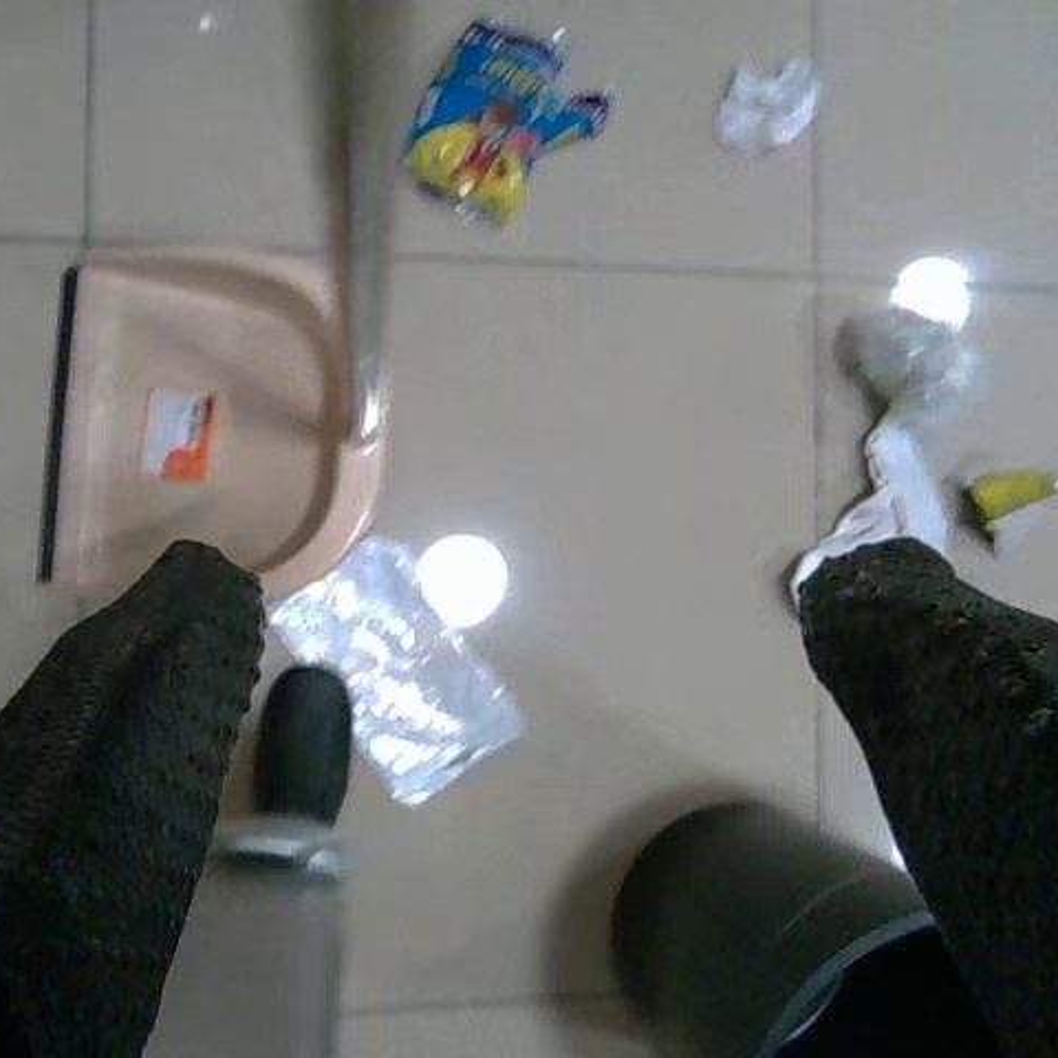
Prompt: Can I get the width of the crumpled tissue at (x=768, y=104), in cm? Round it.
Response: About 6 cm.

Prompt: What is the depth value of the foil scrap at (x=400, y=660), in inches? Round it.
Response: About 26 in.

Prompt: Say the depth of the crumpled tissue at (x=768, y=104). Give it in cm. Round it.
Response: About 68 cm.

